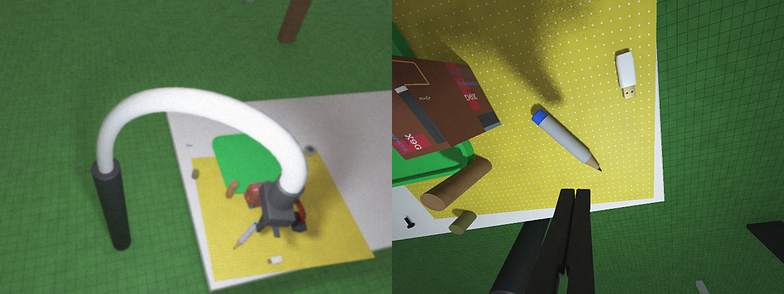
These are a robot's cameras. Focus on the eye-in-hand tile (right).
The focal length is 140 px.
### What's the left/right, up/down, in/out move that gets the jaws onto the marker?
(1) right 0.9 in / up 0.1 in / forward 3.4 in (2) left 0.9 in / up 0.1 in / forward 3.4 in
(2) left 0.9 in / up 0.1 in / forward 3.4 in

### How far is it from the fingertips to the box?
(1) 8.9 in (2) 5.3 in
(2) 5.3 in

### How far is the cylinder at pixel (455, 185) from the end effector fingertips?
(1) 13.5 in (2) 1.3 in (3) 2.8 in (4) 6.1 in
(4) 6.1 in

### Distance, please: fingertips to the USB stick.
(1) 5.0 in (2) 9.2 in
(1) 5.0 in

